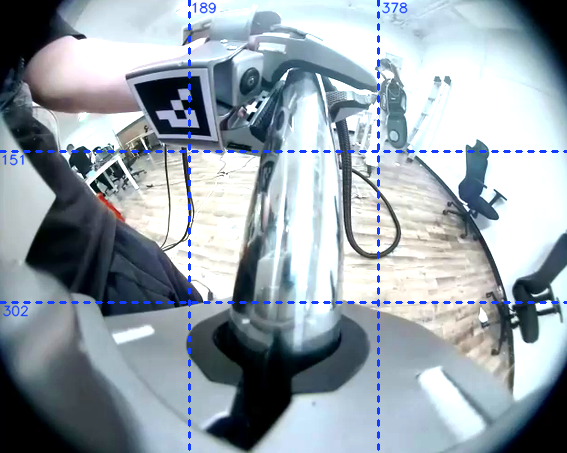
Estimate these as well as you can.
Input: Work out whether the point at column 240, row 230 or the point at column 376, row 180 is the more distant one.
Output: the point at column 376, row 180
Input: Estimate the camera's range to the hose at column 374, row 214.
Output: approx. 1.20 m
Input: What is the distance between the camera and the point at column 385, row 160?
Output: approx. 2.02 m
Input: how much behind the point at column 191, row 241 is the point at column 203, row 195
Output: approx. 0.40 m
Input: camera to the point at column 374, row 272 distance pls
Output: approx. 0.85 m
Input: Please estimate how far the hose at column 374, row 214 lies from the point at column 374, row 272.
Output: approx. 0.61 m
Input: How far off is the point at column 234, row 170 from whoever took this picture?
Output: approx. 1.80 m
